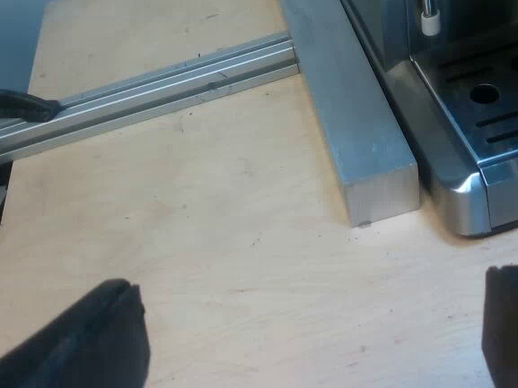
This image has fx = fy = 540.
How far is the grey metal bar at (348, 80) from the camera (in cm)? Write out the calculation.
True span: about 5.1 cm
Edges: (309, 93), (374, 73)
Span in pixels = sqrt((374 - 309)^2 + (93 - 73)^2) = 68 px
Depth = focal length * true span / span in pixels = 540 * 5.1 / 68 = 40.5 cm
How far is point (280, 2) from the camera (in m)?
0.502
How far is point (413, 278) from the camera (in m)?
0.355
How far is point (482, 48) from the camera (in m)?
0.393
